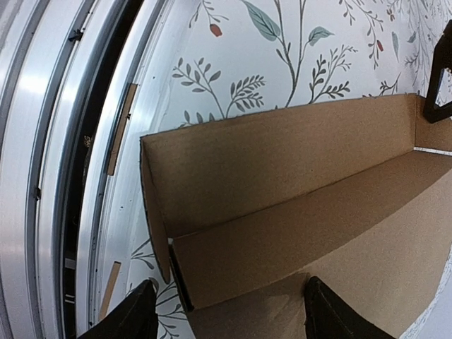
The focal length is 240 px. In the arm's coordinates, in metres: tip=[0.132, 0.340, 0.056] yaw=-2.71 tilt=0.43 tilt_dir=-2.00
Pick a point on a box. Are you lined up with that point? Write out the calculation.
Box: at (265, 200)
Going straight down, the gripper lands at: (229, 292)
Gap right in the picture ≈ 0.038 m
Gap up in the picture ≈ 0.025 m
Picture right, in the arm's axes = (cos(yaw), sin(yaw)) = (cos(-2.71), sin(-2.71)) = (-0.908, -0.418)
Picture up, in the arm's axes = (-sin(yaw), cos(yaw)) = (0.418, -0.908)
Move = gap right × picture right + gap up × picture up = 0.038 × (-0.908, -0.418) + 0.025 × (0.418, -0.908) = (-0.024, -0.039) m
New position = tip + move = (0.132, 0.340) + (-0.024, -0.039) = (0.108, 0.301) m
Length of the move = √((-0.024)² + (-0.039)²) = 0.046 m
Lined up (within 0.02 m)? 0.046 ≥ 0.02, so no
